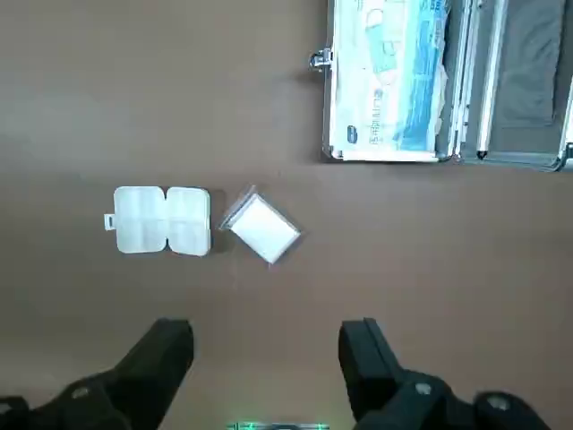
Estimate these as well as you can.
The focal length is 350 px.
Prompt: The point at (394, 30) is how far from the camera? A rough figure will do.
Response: The camera is separated from the point at (394, 30) by 17 in.

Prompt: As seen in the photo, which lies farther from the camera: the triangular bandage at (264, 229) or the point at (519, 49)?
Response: Ranking the triangular bandage at (264, 229) and the point at (519, 49) by depth, the farther comes out as the triangular bandage at (264, 229).

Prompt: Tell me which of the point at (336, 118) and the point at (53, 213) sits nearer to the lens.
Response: Of the point at (336, 118) and the point at (53, 213), the shallower in depth is the point at (336, 118).

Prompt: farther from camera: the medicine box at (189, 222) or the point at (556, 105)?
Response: Of the medicine box at (189, 222) and the point at (556, 105), the more distant from the viewpoint is the medicine box at (189, 222).

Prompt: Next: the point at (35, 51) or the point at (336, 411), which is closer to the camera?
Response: Of the point at (35, 51) and the point at (336, 411), the lower depth value goes to the point at (35, 51).

